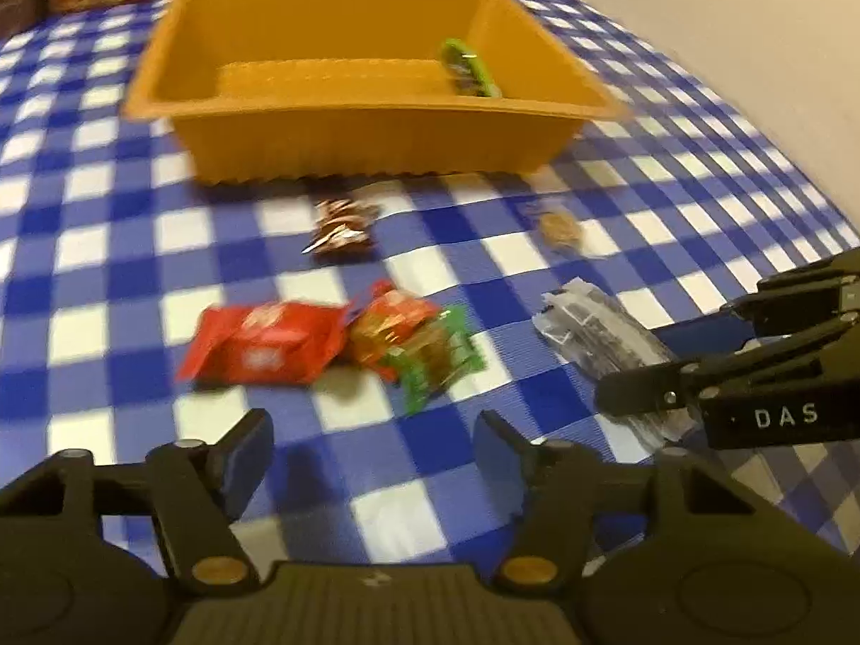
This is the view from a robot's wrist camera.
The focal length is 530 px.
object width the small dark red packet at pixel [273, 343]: 3 cm.
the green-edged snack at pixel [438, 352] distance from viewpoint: 21 cm.
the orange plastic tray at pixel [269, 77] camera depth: 38 cm.
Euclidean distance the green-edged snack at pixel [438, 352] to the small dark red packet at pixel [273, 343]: 7 cm.
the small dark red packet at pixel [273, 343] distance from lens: 19 cm.
